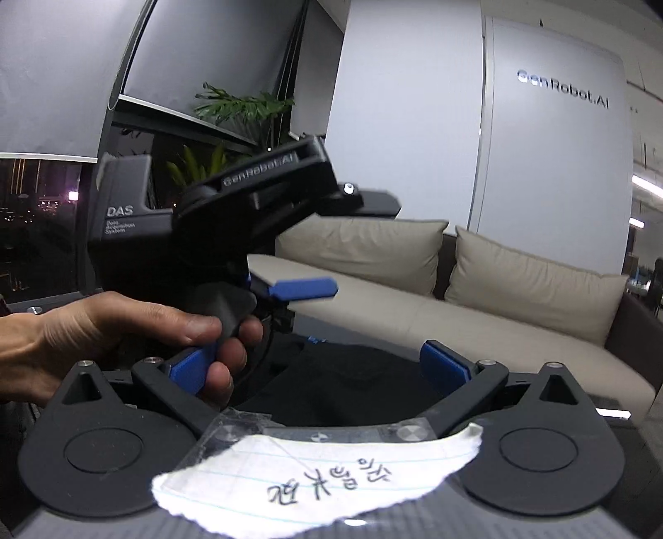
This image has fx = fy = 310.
What distance separates the surface at 395,51 from the camera?

1.60 m

Find the depth of the surface at 533,108.

1.29 m

Is the surface at 555,142 less than 2.3 m from the camera? Yes or no?

Yes

